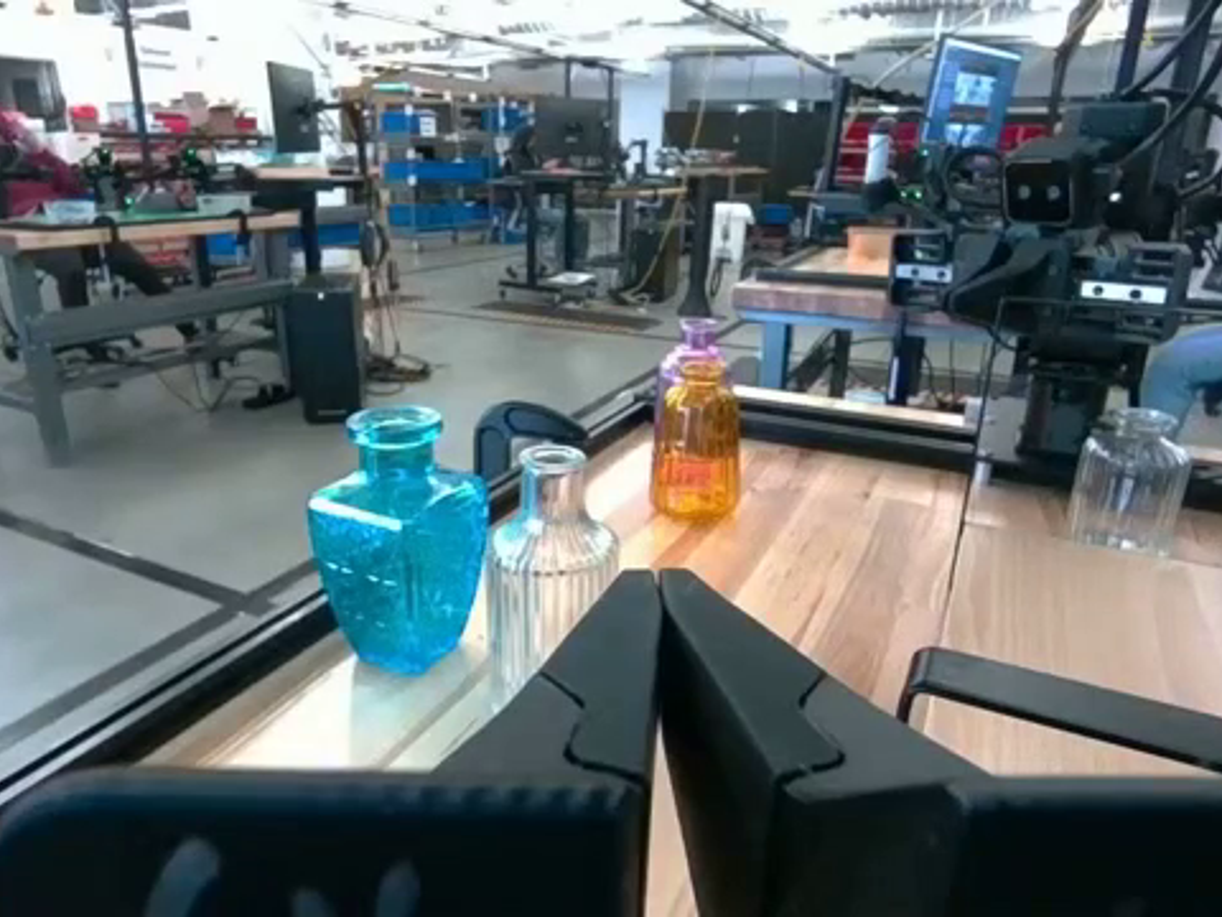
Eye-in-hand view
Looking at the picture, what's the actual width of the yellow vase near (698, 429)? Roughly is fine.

Around 59 millimeters, I'd say.

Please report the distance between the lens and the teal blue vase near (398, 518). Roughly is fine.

I'd estimate 383 millimeters.

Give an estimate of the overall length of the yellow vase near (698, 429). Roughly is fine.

About 114 millimeters.

